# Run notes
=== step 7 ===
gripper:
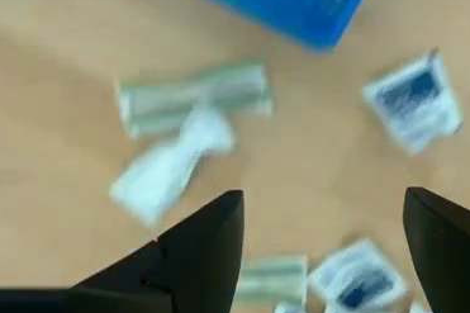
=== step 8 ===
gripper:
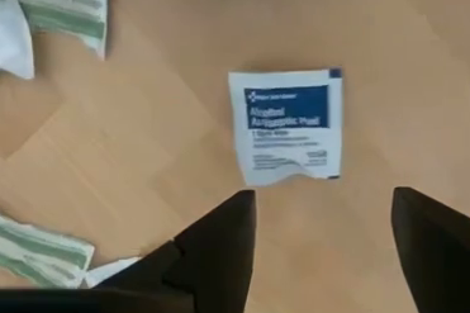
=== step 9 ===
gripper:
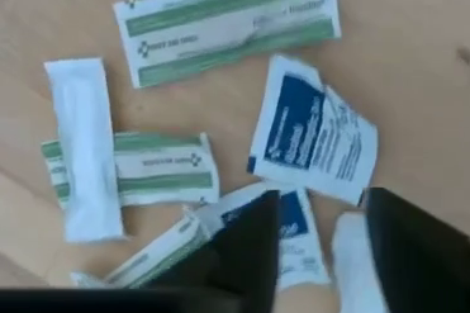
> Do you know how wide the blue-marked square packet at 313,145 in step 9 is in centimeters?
4.6 centimetres
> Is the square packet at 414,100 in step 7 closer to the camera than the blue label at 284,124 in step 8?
no
